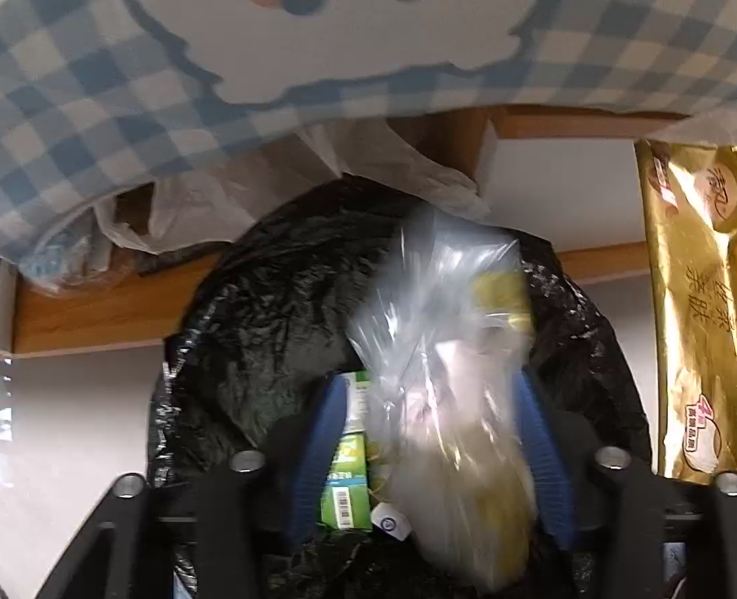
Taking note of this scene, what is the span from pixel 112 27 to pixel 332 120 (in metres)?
0.077

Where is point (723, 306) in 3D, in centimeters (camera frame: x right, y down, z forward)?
(13.2, 0.4, 11.5)

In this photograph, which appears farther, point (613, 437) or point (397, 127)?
point (397, 127)

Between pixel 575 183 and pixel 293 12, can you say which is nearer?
pixel 293 12

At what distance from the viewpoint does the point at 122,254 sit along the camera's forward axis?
1.100ft

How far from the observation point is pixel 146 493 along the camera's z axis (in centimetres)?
7.3

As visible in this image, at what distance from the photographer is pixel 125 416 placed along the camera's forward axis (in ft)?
1.529

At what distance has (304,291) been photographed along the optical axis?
0.258 metres

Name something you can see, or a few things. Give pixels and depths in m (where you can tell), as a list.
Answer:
- black trash bag [269,311]: 0.256 m
- blue checked cloth [59,60]
- clear plastic bag [452,379]

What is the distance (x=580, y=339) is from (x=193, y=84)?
21.9 cm

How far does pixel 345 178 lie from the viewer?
207mm

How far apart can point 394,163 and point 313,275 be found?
0.272ft

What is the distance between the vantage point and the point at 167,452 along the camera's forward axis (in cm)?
20.1

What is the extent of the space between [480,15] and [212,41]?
69 mm

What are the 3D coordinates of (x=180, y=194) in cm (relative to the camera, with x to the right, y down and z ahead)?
(-14.6, -7.7, 29.0)

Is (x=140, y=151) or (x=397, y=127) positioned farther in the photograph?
(x=397, y=127)

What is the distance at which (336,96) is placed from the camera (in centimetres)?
11.5

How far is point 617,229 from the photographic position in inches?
11.70
